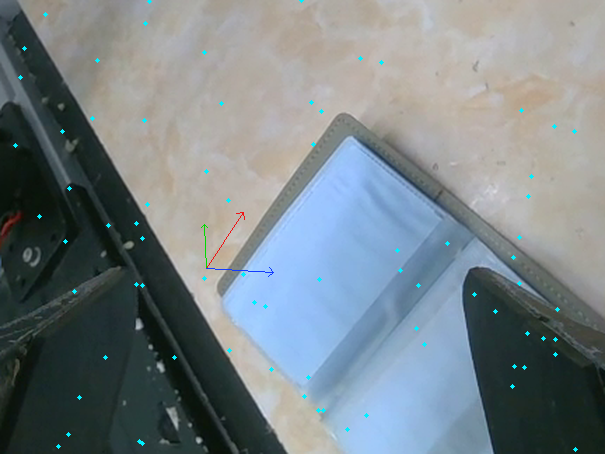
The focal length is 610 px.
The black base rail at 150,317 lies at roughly 35.1 centimetres from the camera.
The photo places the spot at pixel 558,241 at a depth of 21.3 centimetres.
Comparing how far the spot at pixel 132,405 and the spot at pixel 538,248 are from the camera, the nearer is the spot at pixel 538,248.
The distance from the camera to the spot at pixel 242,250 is 28.2 centimetres.
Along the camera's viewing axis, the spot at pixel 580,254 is 20.7 centimetres out.
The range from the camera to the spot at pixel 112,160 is 41.3 centimetres.
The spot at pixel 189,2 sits 40.5 centimetres from the camera.
